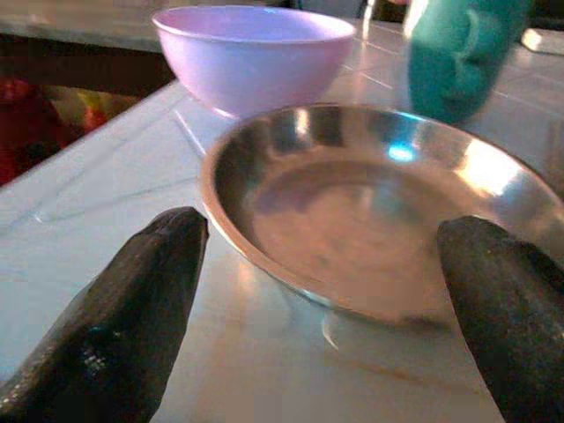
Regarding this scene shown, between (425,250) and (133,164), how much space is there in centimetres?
16.3

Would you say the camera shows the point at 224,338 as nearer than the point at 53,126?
Yes

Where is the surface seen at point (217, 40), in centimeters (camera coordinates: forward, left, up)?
(20.4, 3.7, 9.3)

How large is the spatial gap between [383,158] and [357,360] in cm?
13.3

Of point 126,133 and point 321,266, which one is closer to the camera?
point 321,266

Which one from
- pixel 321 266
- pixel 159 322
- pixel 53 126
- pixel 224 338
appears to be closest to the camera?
pixel 159 322

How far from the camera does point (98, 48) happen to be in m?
0.497

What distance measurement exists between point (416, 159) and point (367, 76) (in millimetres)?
212

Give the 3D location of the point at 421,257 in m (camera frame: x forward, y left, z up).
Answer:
(0.162, -0.063, -0.024)

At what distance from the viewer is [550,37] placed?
0.539 m

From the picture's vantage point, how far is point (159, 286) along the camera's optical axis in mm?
68

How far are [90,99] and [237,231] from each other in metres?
1.253

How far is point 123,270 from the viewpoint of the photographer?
0.066m

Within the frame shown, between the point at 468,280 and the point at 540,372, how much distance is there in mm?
24

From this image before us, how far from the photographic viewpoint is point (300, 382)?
11.3cm

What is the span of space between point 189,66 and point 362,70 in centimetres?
24.2

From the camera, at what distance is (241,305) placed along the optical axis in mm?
133

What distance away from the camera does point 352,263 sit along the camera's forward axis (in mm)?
156

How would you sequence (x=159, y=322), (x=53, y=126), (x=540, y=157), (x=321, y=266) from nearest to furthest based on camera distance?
(x=159, y=322) → (x=321, y=266) → (x=540, y=157) → (x=53, y=126)

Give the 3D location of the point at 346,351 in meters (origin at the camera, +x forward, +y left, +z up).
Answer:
(0.123, -0.022, -0.050)

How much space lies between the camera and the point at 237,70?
21.9 cm

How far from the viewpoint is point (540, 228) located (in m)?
0.162
